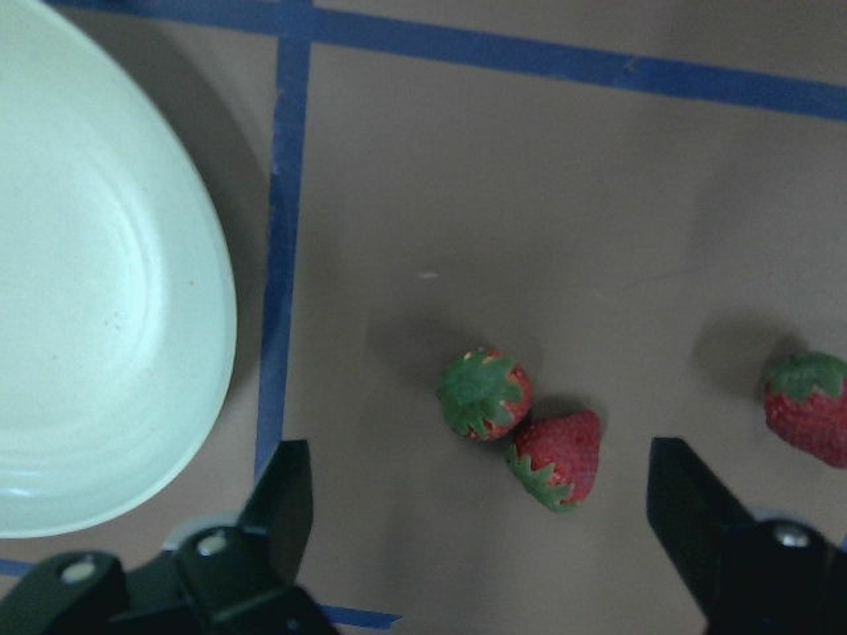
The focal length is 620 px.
<question>How wide do my fingers need to spread to hold the strawberry located at (553,453)? Tell me briefly.</question>
<answer>About 2.9 cm.</answer>
<question>distance from camera to the strawberry located at (553,453)? Tell me briefly.</question>
<answer>Somewhere near 20.5 cm.</answer>
